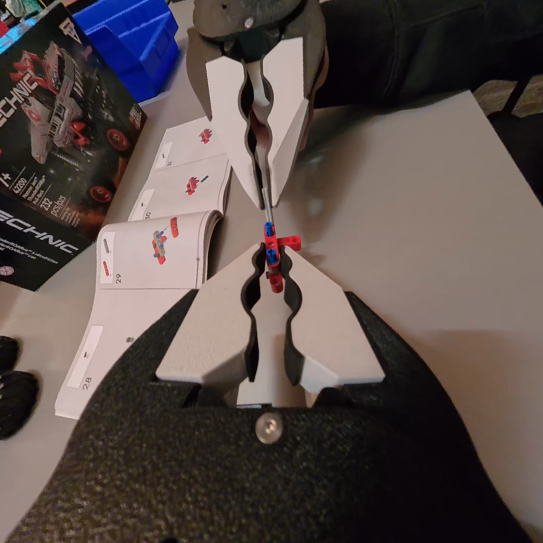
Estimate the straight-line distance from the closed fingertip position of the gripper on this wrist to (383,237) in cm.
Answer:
9.0

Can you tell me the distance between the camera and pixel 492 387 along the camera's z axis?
121 millimetres

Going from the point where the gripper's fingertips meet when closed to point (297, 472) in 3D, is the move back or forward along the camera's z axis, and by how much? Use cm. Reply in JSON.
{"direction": "back", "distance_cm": 10.9}

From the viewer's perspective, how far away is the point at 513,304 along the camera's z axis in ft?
0.44

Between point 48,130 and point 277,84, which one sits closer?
point 277,84

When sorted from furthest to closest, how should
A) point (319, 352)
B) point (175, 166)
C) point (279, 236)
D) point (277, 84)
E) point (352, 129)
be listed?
point (175, 166), point (352, 129), point (279, 236), point (277, 84), point (319, 352)

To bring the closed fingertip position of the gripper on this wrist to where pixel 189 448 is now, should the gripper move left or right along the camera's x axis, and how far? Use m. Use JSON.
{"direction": "left", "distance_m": 0.017}

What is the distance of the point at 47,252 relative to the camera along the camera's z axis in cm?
26.0

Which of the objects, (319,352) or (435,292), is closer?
(319,352)

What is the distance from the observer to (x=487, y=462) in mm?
110

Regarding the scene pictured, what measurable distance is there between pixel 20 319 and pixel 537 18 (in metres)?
0.57

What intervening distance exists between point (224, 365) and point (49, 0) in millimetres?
4877

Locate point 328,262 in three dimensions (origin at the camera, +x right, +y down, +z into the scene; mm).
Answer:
(45, -7, 180)

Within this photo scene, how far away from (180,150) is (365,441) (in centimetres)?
36.5

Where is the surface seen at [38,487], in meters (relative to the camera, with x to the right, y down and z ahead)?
(-0.174, 0.161, 0.170)

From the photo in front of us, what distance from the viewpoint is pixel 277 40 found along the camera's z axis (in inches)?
5.58

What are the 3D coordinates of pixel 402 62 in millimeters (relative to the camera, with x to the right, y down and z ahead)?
(116, -185, 202)

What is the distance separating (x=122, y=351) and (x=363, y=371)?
0.689 ft

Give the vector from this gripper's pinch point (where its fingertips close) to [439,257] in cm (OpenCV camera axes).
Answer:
(11.6, 0.5, 0.5)

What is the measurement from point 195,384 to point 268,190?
4.50 inches

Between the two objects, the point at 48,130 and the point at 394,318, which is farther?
the point at 48,130

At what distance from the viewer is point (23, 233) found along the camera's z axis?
0.773ft

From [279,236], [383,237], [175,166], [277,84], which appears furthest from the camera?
[175,166]

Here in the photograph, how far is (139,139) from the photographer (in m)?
0.37

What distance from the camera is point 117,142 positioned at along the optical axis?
0.33m

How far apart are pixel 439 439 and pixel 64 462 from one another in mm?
82

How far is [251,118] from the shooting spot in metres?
0.19
